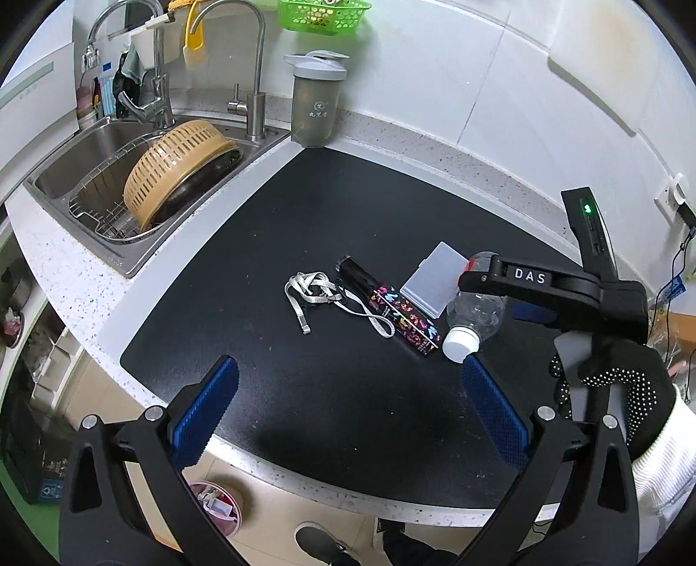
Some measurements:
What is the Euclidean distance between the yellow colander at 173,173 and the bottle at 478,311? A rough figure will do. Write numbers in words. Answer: thirty-eight centimetres
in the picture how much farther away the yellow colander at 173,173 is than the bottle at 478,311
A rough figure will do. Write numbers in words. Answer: four centimetres
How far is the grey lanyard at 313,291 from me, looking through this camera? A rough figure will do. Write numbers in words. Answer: twenty-six centimetres
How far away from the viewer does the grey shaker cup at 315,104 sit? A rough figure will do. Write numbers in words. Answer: thirty-six centimetres
